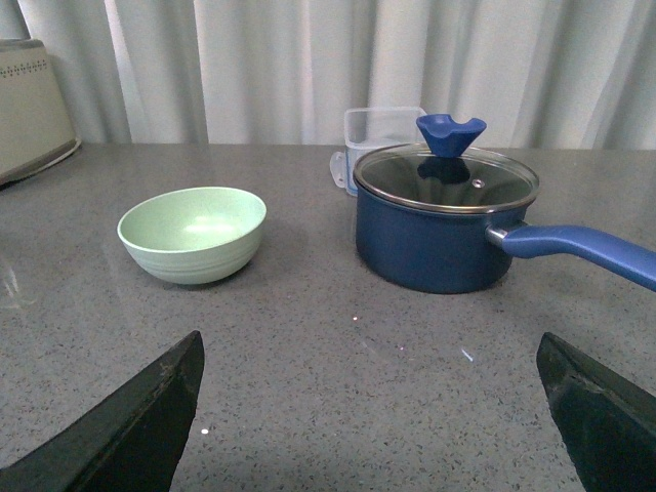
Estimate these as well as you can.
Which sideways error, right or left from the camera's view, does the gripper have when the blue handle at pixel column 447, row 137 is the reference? left
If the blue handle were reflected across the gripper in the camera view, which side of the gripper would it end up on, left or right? left
